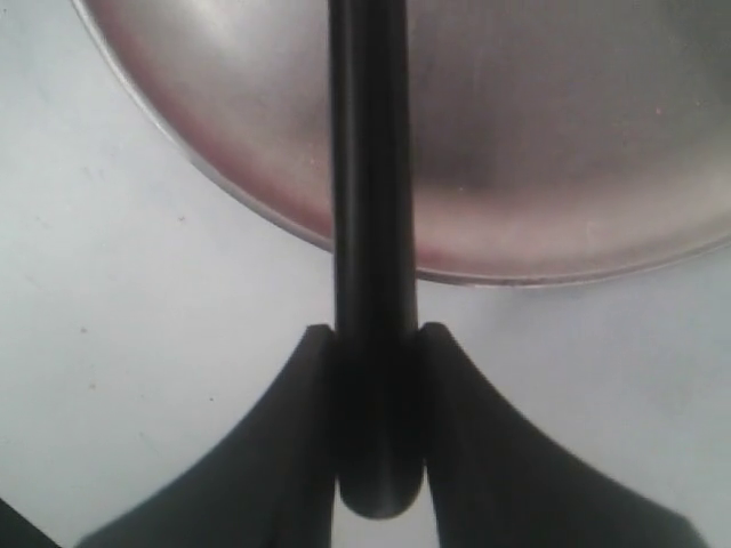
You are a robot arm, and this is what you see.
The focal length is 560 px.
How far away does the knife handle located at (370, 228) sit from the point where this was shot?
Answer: 0.113 m
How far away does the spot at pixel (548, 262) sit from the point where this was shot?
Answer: 0.158 m
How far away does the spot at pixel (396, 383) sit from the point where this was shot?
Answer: 0.112 m
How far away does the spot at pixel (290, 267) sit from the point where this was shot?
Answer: 0.182 m
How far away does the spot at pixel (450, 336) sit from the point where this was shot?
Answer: 0.113 m
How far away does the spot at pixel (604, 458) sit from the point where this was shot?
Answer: 0.173 m
